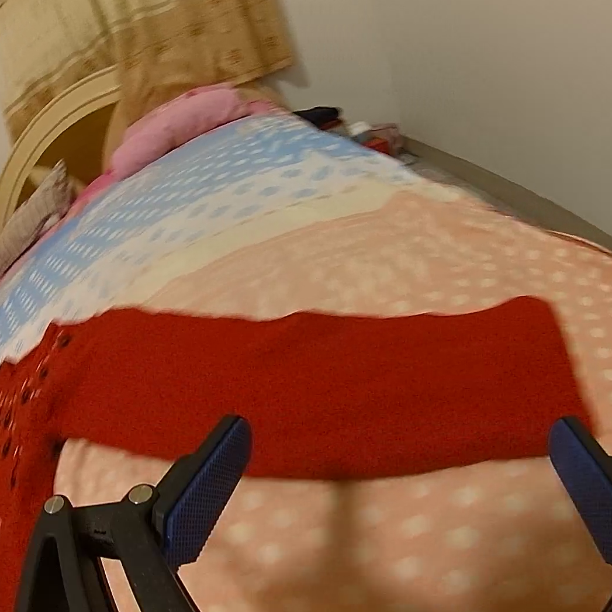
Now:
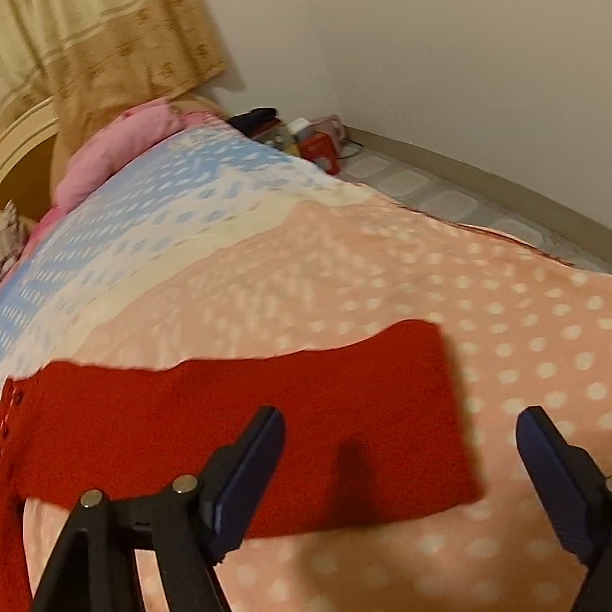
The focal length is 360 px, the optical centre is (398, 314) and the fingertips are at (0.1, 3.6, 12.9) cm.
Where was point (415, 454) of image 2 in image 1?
[540, 403]
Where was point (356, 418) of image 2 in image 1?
[480, 372]
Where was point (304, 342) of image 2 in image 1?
[423, 307]
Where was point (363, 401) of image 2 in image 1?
[486, 359]
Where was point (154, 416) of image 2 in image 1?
[251, 362]
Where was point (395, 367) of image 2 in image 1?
[518, 332]
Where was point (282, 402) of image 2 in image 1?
[405, 355]
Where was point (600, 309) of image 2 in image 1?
out of view
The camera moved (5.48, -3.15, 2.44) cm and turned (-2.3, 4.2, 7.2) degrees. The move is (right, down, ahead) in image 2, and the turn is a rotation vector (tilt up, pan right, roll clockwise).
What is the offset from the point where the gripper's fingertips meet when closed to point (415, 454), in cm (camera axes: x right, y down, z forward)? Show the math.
In image 1: (540, 403)
Lens distortion: too large to triangulate
Estimated depth ≈ 14.5 cm
Right of the camera ≈ 0.7 cm
Down from the camera ≈ 6.0 cm
Offset = (right, down, depth) − fingertips = (0.7, 6.0, 14.5) − (0.1, 3.6, 12.9) = (0.6, 2.4, 1.6) cm
Would closing now pinch that exact spot? no
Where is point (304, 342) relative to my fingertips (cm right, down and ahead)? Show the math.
In image 1: (423, 307)
Lens distortion: small
Corrected for the turn = (423, 307) rotated by (2.3, -4.2, -7.2) degrees = (395, 291)
Disparity in x = 395 − 304 = 91 px
Pixels from centre = 395 − 398 = -3 px
Depth = (focal length × move right − pixels from centre × move ahead) / disparity = (360 × 5.48 − (-3) × 2.44) / 91 = (1972.8 − (-7.32)) / 91 = 1980.12 / 91 = 21.8 cm
Right of the camera = (x − centre x) × depth / focal length = (304 − 398) × 21.8 / 360 = -5.7 cm
Down from the camera = (y − centre y) × depth / focal length = (342 − 314) × 21.8 / 360 = 1.7 cm
Offset = (right, down, depth) − fingertips = (-5.7, 1.7, 21.8) − (0.1, 3.6, 12.9) = (-5.8, -1.9, 8.9) cm
Would closing now pinch that exact spot? no
